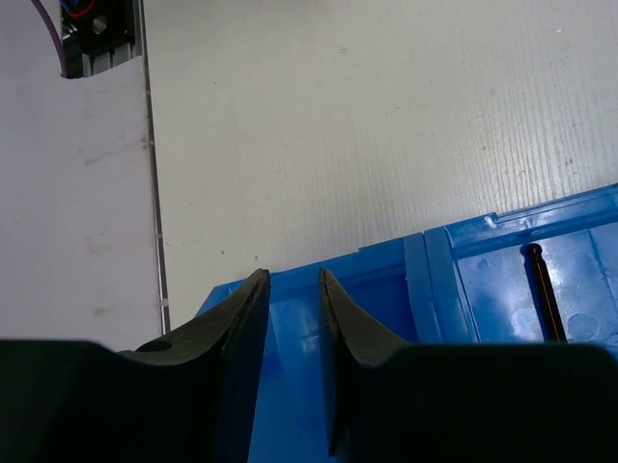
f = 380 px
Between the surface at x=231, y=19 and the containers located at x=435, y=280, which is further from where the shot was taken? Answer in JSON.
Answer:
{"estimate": "surface at x=231, y=19"}
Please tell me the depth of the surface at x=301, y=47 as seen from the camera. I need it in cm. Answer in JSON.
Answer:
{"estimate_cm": 32.4}
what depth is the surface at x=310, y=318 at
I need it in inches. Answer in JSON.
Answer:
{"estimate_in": 12.0}
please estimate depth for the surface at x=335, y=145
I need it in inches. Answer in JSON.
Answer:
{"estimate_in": 12.1}
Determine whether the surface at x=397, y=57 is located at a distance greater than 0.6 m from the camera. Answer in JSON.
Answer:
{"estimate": false}
